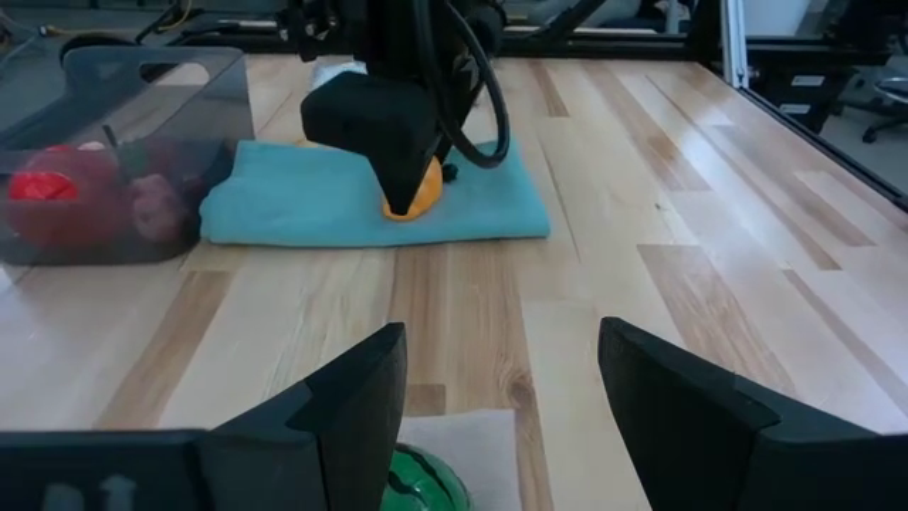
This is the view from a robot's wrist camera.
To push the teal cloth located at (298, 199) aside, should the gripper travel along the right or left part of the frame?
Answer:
left
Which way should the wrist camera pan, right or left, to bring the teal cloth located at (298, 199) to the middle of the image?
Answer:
left
